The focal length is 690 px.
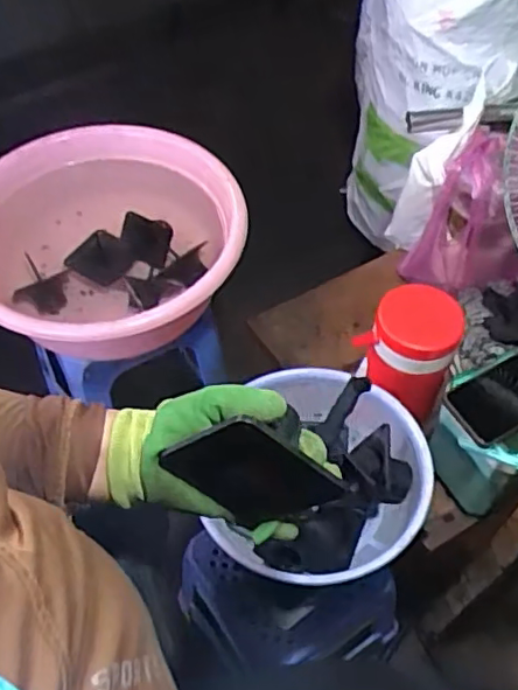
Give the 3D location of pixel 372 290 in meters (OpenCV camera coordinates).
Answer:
(0.178, -0.085, 1.086)

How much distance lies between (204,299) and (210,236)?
191mm

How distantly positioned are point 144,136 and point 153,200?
107mm

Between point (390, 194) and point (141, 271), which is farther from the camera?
point (390, 194)

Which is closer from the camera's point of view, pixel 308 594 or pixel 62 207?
pixel 308 594

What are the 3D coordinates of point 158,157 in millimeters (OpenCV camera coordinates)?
(-169, -314, 1175)

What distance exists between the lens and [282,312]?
3.604 feet

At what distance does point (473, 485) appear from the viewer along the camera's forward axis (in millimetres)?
833

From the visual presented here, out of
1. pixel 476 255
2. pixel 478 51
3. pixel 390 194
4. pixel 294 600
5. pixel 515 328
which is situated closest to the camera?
pixel 294 600

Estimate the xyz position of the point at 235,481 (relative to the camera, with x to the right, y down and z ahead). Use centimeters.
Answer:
(-1.6, 9.0, 44.7)

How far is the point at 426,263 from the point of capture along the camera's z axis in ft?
3.563

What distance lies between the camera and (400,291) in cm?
83.6

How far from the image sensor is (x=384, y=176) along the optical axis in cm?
143.5

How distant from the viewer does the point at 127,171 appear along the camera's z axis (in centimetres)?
117.5

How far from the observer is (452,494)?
34.72 inches

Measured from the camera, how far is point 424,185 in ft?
3.396

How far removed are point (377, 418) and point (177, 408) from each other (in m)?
0.433

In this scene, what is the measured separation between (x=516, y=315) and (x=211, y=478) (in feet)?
2.247

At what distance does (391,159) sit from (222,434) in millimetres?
1121

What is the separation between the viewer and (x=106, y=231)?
3.764 ft

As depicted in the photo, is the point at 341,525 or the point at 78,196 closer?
the point at 341,525

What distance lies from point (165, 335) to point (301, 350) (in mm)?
222

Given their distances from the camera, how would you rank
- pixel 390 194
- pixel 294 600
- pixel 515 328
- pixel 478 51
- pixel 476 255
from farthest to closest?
pixel 390 194 → pixel 478 51 → pixel 476 255 → pixel 515 328 → pixel 294 600
